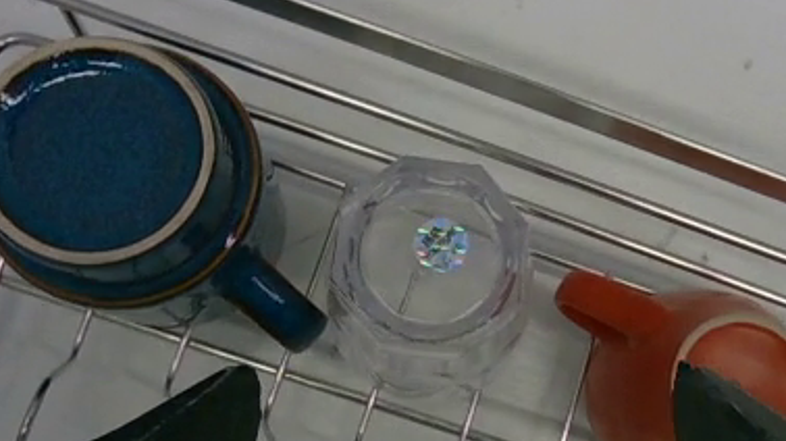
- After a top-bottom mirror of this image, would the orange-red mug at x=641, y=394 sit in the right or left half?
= right
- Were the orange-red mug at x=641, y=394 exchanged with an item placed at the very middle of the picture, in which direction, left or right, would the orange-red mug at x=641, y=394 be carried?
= left
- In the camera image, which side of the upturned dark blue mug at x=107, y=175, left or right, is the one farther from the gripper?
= left
